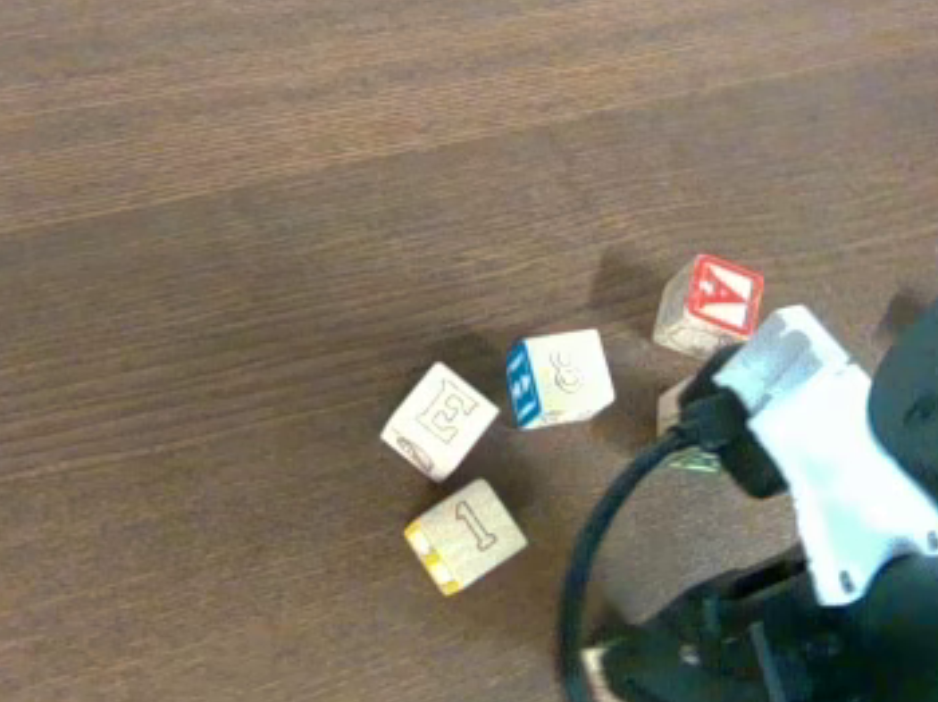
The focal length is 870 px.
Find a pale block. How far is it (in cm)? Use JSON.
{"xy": [464, 534], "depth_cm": 31.5}
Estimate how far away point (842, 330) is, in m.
0.396
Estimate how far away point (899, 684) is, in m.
0.207
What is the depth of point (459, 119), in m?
0.396
